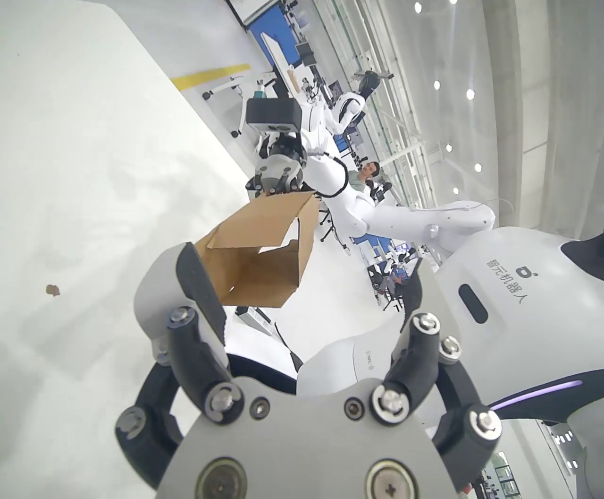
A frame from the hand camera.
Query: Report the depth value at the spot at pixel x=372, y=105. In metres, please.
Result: In this image, the depth of the spot at pixel x=372, y=105 is roughly 5.21 m.
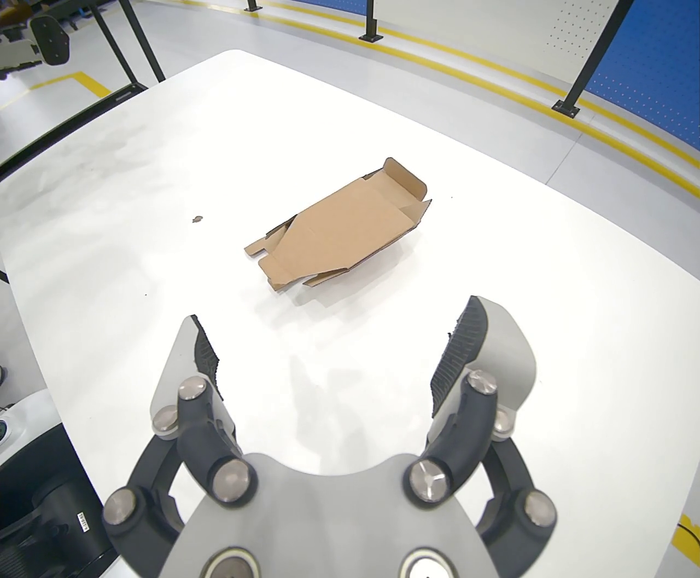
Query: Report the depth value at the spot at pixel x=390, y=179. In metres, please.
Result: In this image, the depth of the spot at pixel x=390, y=179 is roughly 0.36 m.
